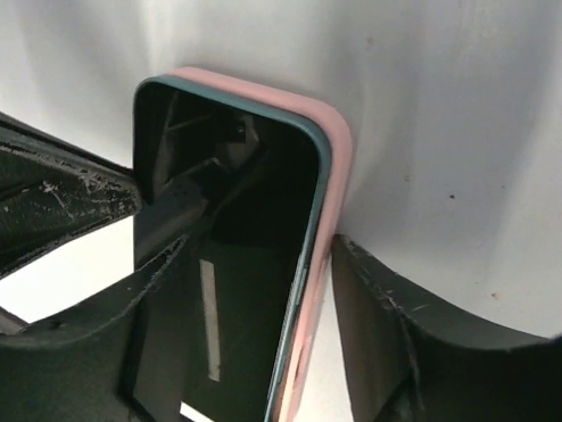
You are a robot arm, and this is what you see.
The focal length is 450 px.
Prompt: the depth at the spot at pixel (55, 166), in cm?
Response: 13.7 centimetres

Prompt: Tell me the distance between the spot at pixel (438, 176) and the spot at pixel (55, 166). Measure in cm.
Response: 11.6 centimetres

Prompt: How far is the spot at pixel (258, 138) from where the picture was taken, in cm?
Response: 13.2 centimetres

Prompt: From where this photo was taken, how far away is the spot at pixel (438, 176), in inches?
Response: 5.0 inches

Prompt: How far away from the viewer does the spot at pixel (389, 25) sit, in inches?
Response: 4.6 inches

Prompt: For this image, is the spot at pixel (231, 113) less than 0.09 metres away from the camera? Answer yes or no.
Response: no

